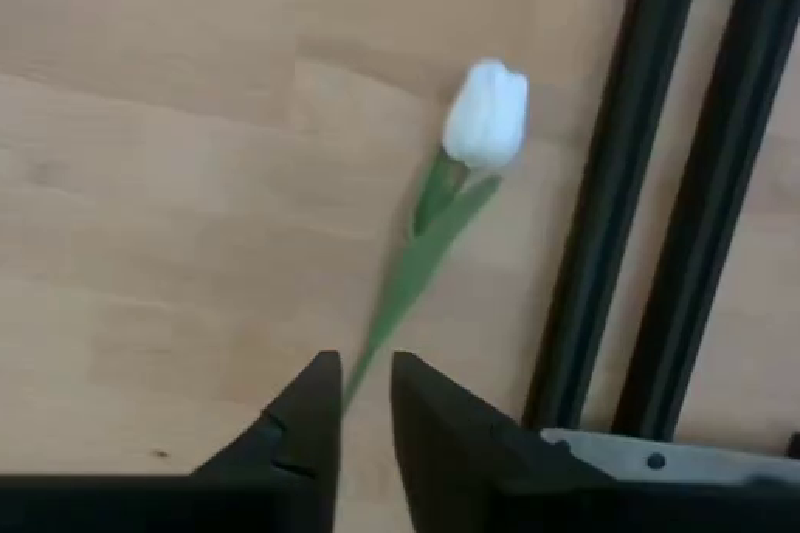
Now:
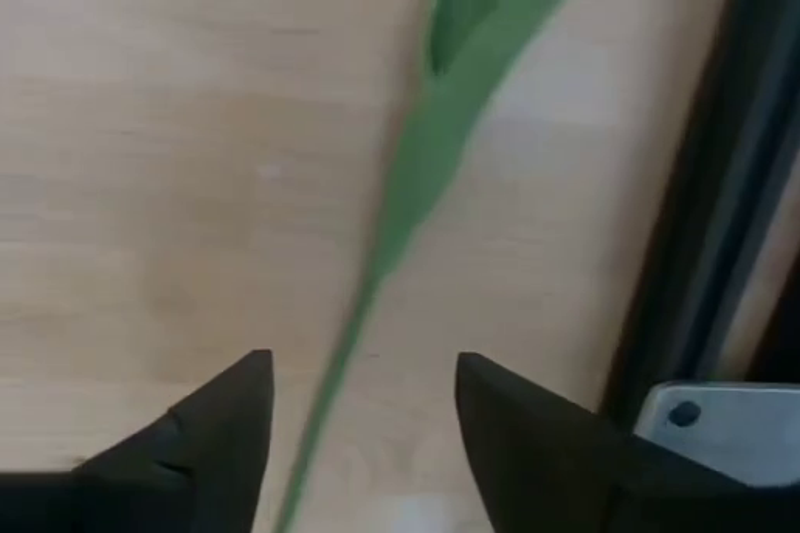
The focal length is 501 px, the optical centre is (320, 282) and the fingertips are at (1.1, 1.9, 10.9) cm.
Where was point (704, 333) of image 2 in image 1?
[571, 399]
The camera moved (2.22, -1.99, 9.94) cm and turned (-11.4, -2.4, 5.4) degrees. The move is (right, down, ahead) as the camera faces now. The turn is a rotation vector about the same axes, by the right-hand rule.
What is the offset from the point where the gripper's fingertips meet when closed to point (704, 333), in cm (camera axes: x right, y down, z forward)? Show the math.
Same point in image 1: (571, 399)
Lens distortion: small
Without the rotation = (571, 399) rotated by (11.4, 2.4, -5.4) degrees = (597, 274)
Disparity in x = 597 - 704 = -107 px
Pixels from centre = 597 - 320 = 277 px
Depth = (focal length * move right - pixels from centre * move ahead) / disparity = (501 * 2.22 - 277 * 9.94) / (-107) = (1112.22 - 2753.38) / (-107) = -1641.16 / (-107) = 15.3 cm
Right of the camera: about 11.9 cm
Down from the camera: about 1.6 cm
From the fingertips = (right, down, depth) - fingertips = (11.9, 1.6, 15.3) - (1.1, 1.9, 10.9) = (10.8, -0.3, 4.4) cm
Between the fingers? no
